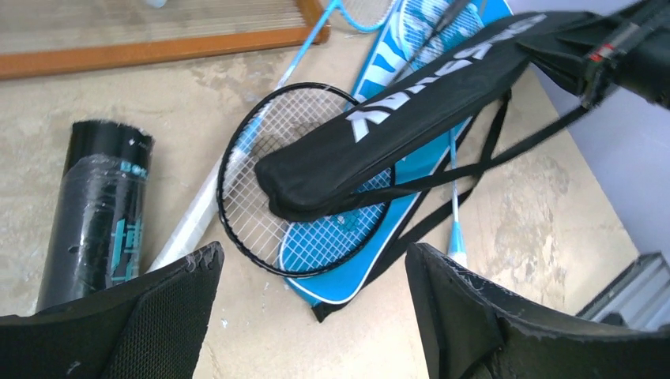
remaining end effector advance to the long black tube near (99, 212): 9.0 centimetres
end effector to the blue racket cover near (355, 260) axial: 12.5 centimetres
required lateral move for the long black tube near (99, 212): Left
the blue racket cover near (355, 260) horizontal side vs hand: Right
